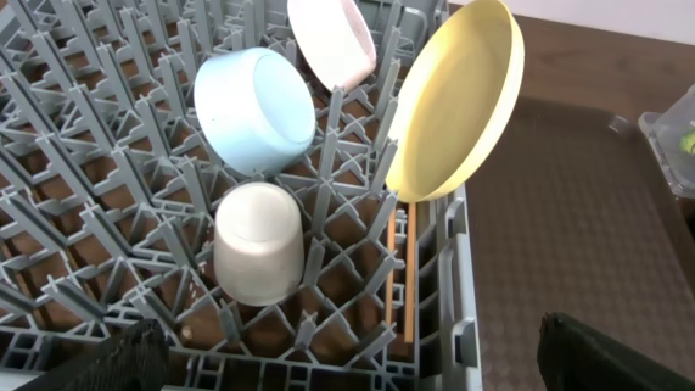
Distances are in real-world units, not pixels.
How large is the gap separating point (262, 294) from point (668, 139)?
56.9cm

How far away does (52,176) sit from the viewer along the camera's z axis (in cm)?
37.7

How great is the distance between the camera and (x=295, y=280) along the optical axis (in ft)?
1.068

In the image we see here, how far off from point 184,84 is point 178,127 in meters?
0.063

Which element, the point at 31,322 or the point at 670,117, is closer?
the point at 31,322

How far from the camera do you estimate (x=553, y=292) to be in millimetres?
399

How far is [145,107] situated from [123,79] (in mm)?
87

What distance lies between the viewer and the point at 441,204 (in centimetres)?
35.6

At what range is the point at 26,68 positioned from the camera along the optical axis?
1.428ft

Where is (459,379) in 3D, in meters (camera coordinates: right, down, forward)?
(0.075, 0.123, 0.262)

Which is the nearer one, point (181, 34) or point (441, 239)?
point (441, 239)

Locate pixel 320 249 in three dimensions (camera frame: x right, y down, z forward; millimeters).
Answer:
(-20, 39, 288)

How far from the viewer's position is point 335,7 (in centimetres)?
39.2

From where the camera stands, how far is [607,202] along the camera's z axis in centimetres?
47.1

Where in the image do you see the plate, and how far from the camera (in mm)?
(457, 98), 367 mm

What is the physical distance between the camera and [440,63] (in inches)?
15.77

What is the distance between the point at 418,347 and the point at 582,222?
0.845ft

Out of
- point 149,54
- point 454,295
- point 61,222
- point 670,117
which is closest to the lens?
point 454,295
